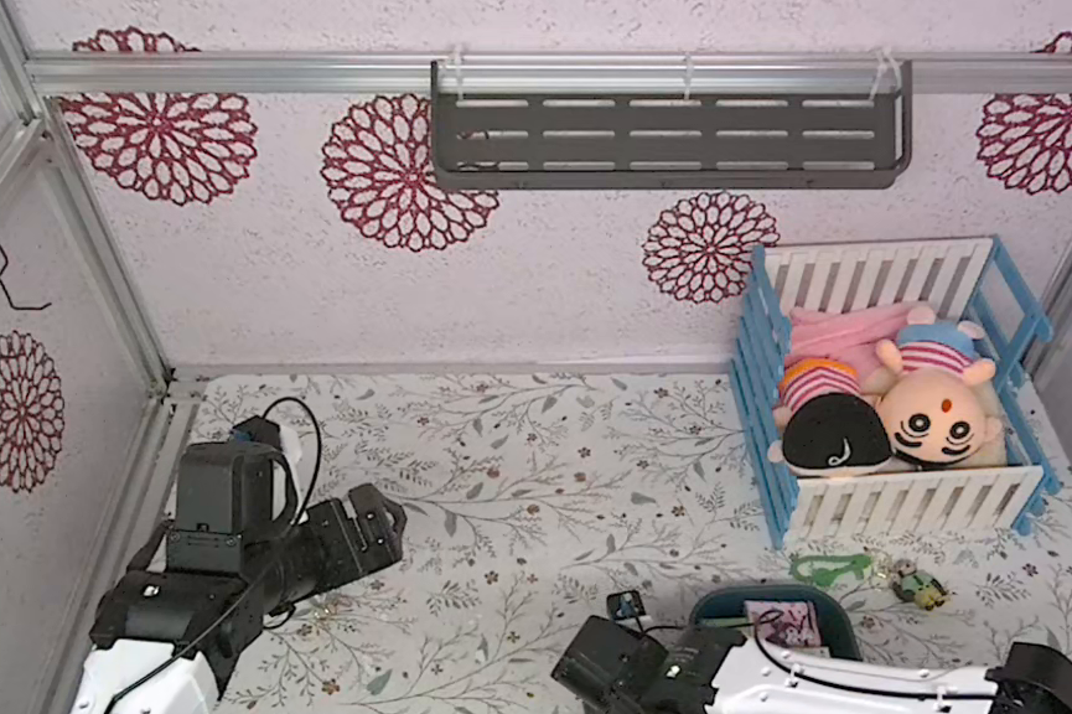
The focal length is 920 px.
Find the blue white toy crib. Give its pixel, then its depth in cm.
(977, 279), 112.3 cm
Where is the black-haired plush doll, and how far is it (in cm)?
(840, 428), 100.4 cm
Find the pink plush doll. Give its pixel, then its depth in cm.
(837, 347), 113.9 cm
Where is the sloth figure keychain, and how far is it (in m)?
(922, 589), 1.009 m
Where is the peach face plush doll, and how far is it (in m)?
(931, 381), 1.042 m
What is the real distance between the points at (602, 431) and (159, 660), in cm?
73.9
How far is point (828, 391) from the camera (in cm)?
103.9
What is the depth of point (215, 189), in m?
1.074
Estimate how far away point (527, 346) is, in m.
1.264
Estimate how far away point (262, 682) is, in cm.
96.0
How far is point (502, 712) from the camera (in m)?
0.935
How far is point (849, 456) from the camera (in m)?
0.962
